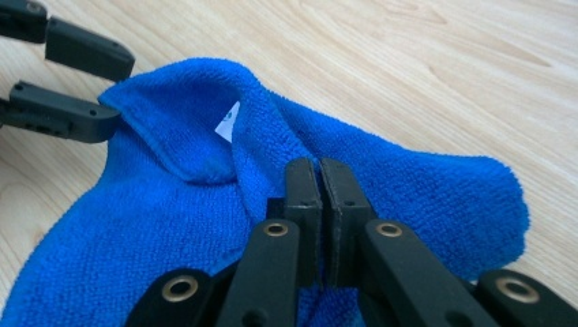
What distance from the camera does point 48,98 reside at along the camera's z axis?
13.0cm

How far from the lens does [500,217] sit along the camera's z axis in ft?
0.30

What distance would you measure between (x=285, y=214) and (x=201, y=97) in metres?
0.09

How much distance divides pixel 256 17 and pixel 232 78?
0.442 ft

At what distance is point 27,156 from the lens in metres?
0.17

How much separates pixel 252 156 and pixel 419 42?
160 millimetres

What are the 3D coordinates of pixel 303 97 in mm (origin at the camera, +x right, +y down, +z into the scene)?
(9, -41, 187)

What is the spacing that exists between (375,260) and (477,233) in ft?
0.16

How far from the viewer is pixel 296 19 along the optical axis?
0.23 meters

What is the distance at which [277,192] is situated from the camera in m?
0.11

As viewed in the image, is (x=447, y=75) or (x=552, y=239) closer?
(x=552, y=239)

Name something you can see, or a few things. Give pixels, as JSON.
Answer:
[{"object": "small white tag", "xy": [229, 123]}]

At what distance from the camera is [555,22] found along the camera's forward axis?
0.21 m

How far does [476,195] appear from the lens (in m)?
0.09

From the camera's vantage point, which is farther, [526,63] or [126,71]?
[526,63]

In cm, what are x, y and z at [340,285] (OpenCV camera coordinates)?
(1.3, 3.2, 7.7)

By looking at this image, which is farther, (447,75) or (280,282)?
(447,75)

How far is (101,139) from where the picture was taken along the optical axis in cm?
13.9
